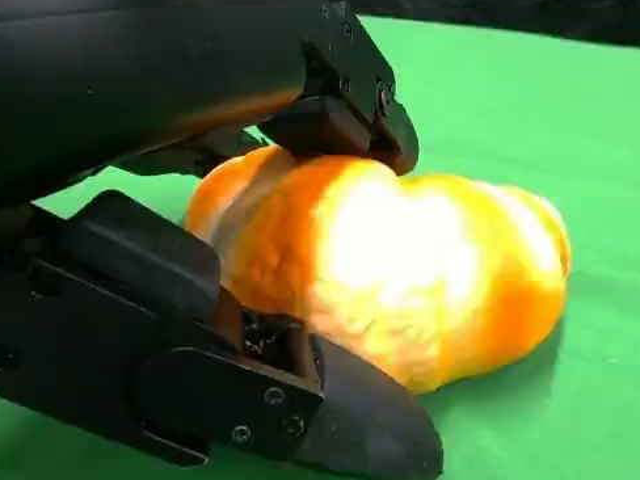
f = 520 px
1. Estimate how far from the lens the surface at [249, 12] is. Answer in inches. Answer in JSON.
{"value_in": 3.3}
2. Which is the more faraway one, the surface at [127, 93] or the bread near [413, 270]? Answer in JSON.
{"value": "bread near [413, 270]"}
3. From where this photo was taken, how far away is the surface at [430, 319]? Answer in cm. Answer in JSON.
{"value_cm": 11.2}
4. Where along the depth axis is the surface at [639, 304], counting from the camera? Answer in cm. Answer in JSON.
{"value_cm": 15.8}
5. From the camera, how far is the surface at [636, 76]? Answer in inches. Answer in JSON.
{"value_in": 14.8}
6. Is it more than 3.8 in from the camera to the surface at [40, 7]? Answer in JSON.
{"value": false}
